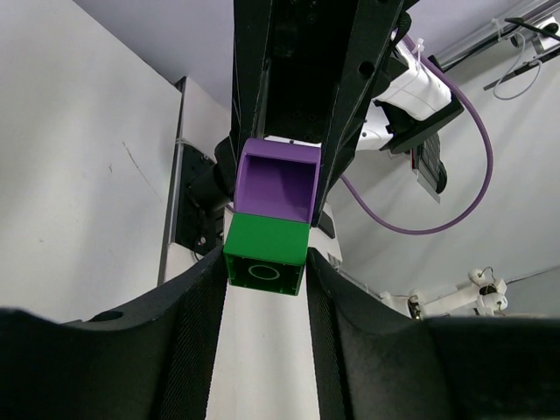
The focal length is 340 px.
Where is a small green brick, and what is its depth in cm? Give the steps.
Location: (265, 249)
Edge pixels: (225, 247), (304, 260)
Size in pixels = sqrt((304 - 225)^2 + (260 - 247)^2) = 80 px
Physical size ≈ 3.0 cm
Depth = focal length * physical size / size in pixels = 340 * 3.0 / 80 = 12.8 cm
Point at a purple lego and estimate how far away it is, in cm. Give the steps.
Location: (276, 172)
Edge pixels: (237, 174), (316, 185)
Size in pixels = sqrt((316 - 237)^2 + (185 - 174)^2) = 80 px
Physical size ≈ 3.1 cm
Depth = focal length * physical size / size in pixels = 340 * 3.1 / 80 = 13.2 cm
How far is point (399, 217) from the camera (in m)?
1.31
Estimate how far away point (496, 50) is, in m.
0.80
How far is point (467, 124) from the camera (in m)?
0.97
